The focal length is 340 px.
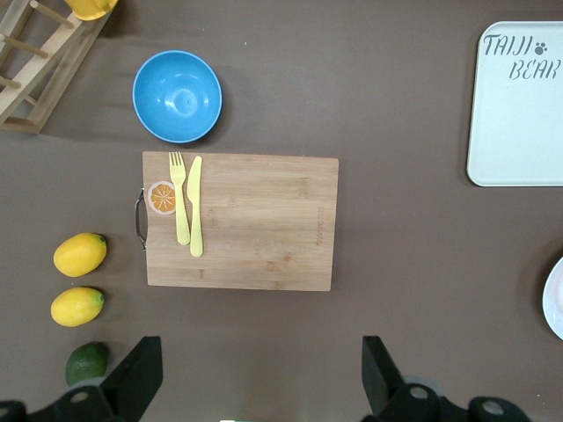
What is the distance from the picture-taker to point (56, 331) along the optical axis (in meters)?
0.64

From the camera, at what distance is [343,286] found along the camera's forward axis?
62.9cm

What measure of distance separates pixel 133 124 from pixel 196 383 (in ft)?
1.63

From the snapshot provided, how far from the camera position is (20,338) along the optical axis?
0.64 metres

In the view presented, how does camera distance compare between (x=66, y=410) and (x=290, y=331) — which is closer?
(x=66, y=410)

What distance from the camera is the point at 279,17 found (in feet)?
1.79

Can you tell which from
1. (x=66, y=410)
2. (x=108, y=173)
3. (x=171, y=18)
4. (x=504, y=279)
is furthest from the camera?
(x=504, y=279)

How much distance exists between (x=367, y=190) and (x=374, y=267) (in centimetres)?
14.3

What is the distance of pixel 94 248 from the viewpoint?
1.873 ft

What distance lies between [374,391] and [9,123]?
0.62 meters

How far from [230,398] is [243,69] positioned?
613mm

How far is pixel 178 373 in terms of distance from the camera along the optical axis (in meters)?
0.66

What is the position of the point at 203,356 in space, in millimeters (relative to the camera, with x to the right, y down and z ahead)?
(-155, 272, 651)

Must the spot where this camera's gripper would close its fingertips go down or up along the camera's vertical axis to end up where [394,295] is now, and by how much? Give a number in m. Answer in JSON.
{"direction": "down", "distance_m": 0.089}

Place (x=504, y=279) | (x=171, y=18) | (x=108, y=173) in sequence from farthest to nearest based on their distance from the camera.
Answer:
1. (x=504, y=279)
2. (x=108, y=173)
3. (x=171, y=18)

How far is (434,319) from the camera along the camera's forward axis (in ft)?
2.11

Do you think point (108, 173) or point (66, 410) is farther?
point (108, 173)

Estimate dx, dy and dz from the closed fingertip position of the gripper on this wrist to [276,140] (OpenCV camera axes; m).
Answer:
(-0.003, -0.189, 0.416)

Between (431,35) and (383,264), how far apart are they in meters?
0.40

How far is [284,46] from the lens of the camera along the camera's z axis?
553 millimetres

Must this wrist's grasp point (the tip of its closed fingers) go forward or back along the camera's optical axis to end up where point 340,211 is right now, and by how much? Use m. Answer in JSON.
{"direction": "forward", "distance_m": 0.439}

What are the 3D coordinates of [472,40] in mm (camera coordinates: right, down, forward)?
(310, -286, 555)

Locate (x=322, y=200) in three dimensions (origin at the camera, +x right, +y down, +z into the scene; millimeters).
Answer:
(65, -24, 587)

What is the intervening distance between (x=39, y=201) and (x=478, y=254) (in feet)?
2.60

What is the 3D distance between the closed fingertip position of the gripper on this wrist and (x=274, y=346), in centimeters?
52.1

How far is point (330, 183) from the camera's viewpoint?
1.909 ft

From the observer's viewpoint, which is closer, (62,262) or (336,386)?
(62,262)
